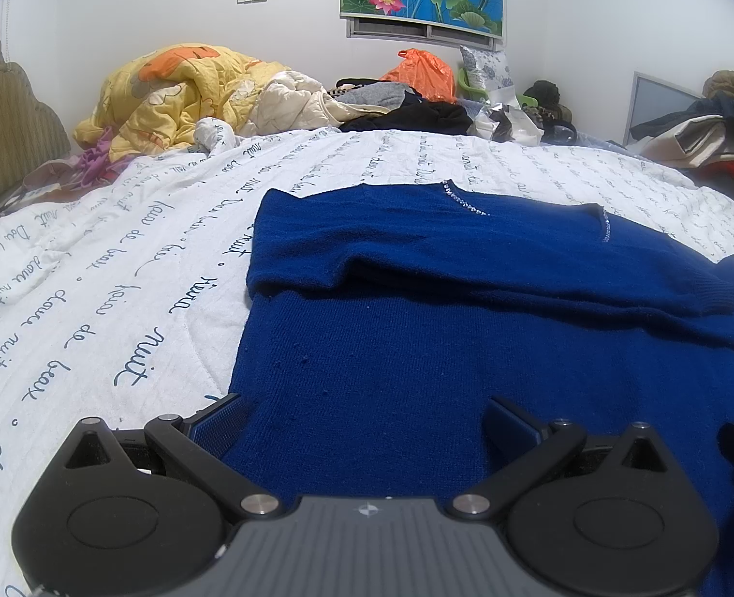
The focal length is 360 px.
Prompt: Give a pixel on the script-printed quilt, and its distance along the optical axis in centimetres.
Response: column 129, row 280, 24 cm

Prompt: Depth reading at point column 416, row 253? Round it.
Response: Around 23 cm.

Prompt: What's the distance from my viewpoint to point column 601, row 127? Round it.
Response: Around 198 cm.

